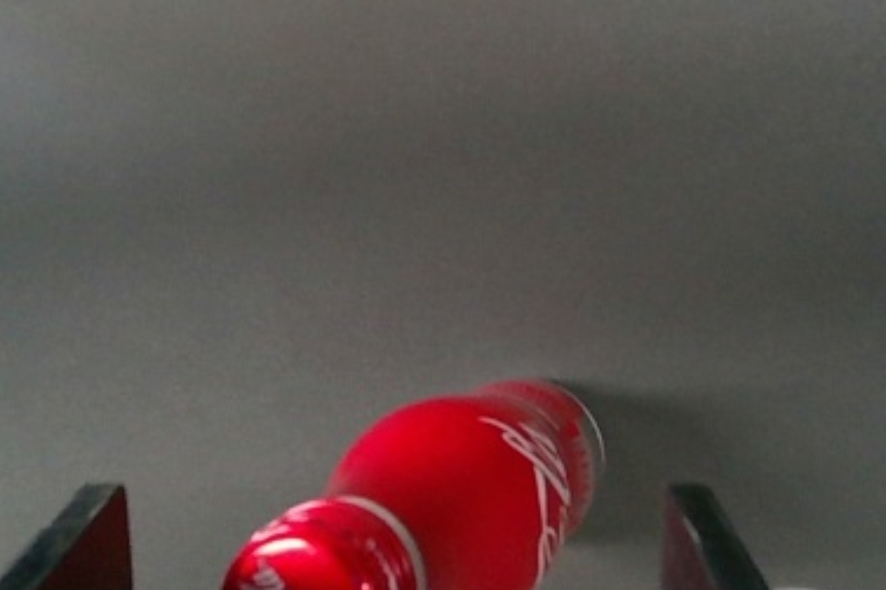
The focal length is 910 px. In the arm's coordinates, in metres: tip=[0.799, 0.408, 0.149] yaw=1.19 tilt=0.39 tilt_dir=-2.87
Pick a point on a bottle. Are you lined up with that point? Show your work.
Bottle: at (433, 537)
Where the gripper would land: (386, 500)
Offset right in the image ≈ 0.008 m
Offset up in the image ≈ -0.006 m
Image right, in the arm's axes = (cos(yaw), sin(yaw)) = (cos(1.19), sin(1.19)) = (0.372, 0.928)
Image up, in the arm's axes = (-sin(yaw), cos(yaw)) = (-0.928, 0.372)
Move = offset right × image right + offset up × image up = 0.008 × (0.372, 0.928) + (-0.006) × (-0.928, 0.372) = (0.009, 0.005) m
New position = tip + move = (0.799, 0.408) + (0.009, 0.005) = (0.808, 0.413) m
Length of the move = √(0.009² + 0.005²) = 0.010 m
Lined up (within 0.02 m)? 0.010 < 0.02, so yes
